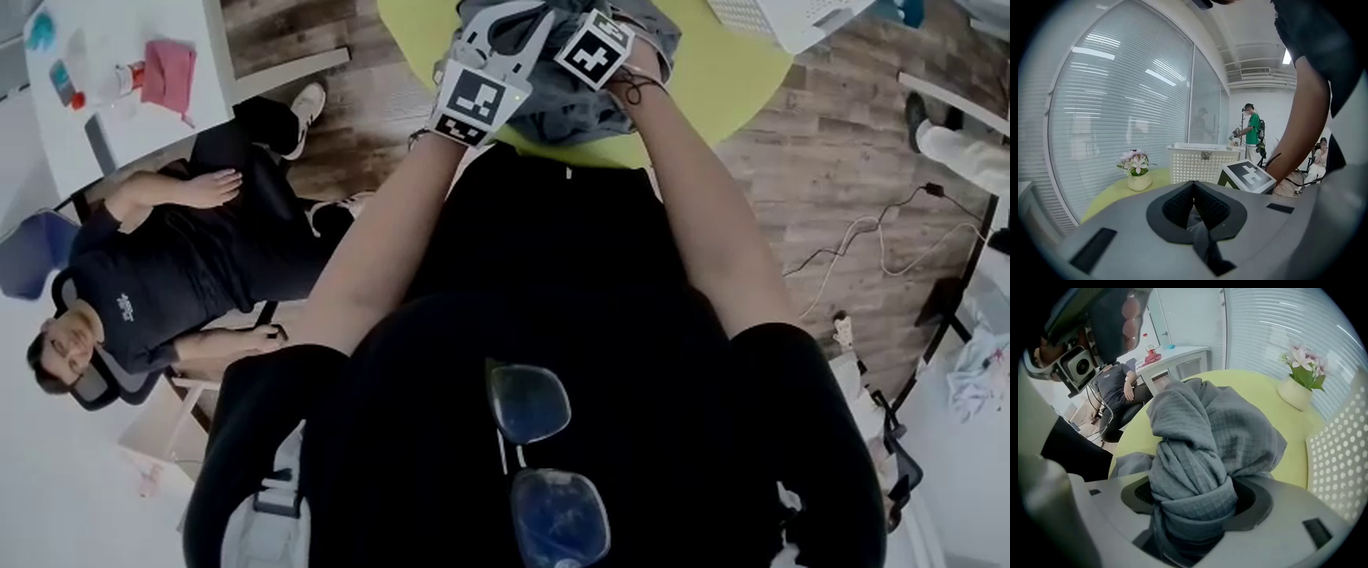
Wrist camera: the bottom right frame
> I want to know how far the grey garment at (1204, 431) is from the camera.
The depth is 8.0 cm.
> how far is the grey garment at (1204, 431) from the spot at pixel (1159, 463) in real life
About 5.5 cm apart.
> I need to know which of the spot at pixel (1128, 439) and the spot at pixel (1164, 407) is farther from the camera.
It would be the spot at pixel (1128, 439).
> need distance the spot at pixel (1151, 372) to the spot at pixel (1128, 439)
roughly 50.7 cm
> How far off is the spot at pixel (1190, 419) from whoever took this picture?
About 8.1 cm.
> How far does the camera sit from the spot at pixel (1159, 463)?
7.5 cm or so.
